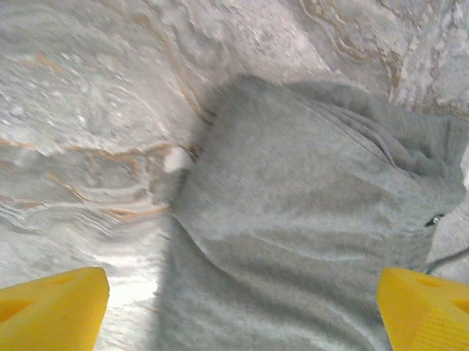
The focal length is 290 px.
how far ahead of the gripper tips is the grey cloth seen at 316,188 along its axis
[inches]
about 4.1 in
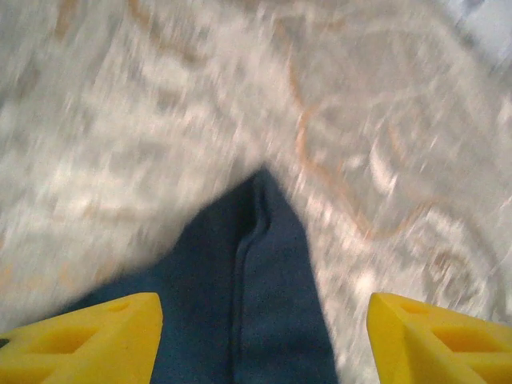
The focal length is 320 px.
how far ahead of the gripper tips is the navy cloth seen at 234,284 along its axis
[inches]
about 2.2 in
